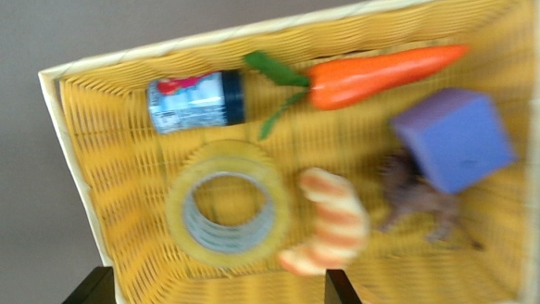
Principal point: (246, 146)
What is the camera-relative position of the bottle, in centimeters, with the axes x forward, y right, z down?
(28.9, -3.1, -3.8)
I'm trying to figure out where the tape is compared to the tips of the gripper fingers. Can you give me x, y, z in centimeters? The axes follow the camera: x forward, y right, z down.
(17.8, -1.4, 3.5)
